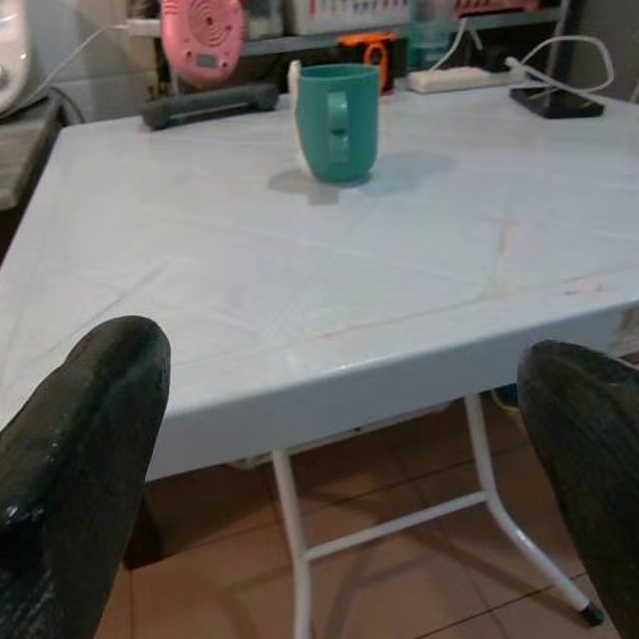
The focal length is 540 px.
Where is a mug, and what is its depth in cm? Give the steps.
Position in the image: (338, 93)
Opposite edges: (297, 123), (377, 123)
Size in pixels = 377 - 297 = 80 px
Physical size ≈ 6.8 cm
Depth = focal length × physical size / size in pixels = 540 × 6.8 / 80 = 45.9 cm
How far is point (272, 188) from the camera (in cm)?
49.7
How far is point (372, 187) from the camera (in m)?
0.482
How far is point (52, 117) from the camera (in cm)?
89.2
